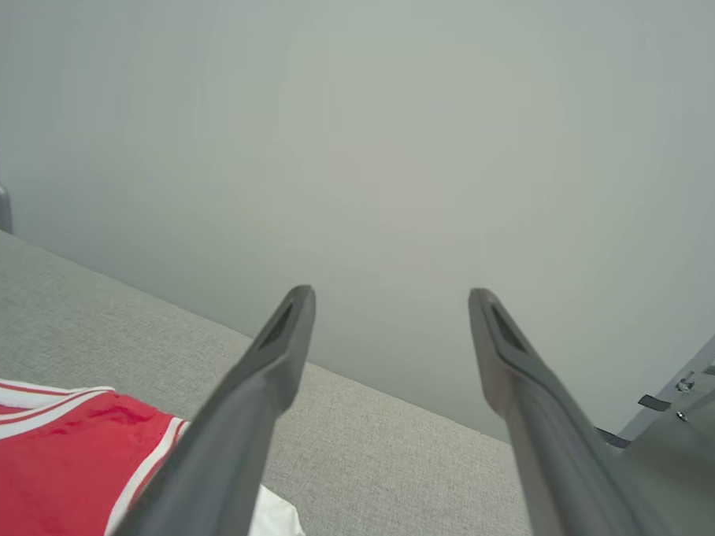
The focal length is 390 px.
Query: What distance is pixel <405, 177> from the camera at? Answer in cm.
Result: about 50.5 centimetres
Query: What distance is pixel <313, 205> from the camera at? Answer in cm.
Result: about 56.2 centimetres
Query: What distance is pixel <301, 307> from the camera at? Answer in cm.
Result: about 9.8 centimetres
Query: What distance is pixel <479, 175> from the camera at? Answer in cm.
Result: about 47.9 centimetres
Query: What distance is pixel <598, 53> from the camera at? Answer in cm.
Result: about 38.9 centimetres
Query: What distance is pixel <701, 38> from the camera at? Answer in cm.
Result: about 35.7 centimetres
